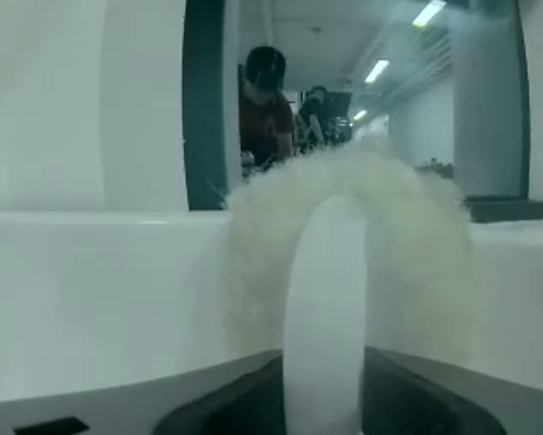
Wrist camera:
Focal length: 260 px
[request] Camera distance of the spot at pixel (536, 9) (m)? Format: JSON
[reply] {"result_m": 0.357}
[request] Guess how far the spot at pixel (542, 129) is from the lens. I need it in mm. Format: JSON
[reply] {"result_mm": 434}
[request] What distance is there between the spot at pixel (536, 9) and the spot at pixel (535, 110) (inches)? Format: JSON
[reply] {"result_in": 12.3}
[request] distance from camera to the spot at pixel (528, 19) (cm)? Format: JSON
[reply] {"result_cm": 39.6}
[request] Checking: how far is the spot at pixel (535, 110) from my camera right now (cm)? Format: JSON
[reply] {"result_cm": 44.9}
